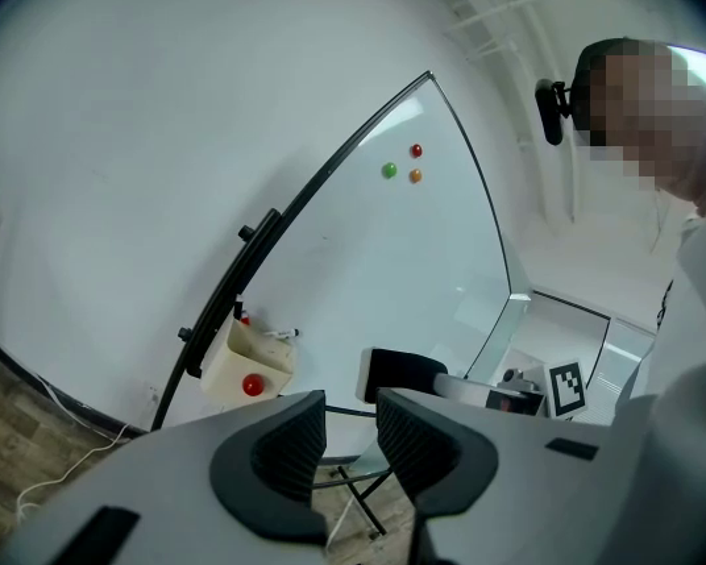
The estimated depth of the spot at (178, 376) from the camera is 25.6 cm.
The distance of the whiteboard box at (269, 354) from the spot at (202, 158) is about 31.8 cm.
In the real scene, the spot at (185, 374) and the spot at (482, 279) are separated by 99.9 cm, point to point.
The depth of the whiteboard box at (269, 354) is 27.4 cm.
